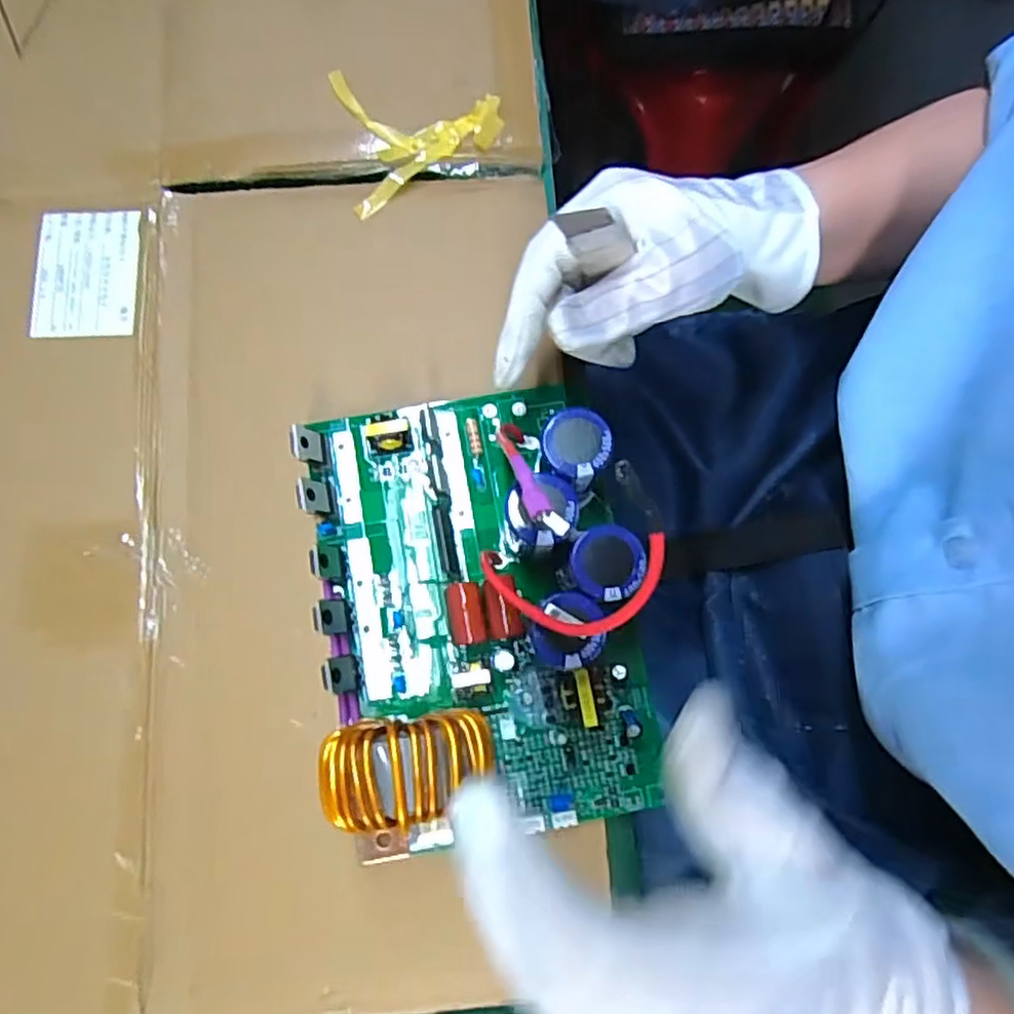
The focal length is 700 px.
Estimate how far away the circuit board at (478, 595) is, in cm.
29.2
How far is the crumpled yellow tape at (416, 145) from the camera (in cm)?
36.9
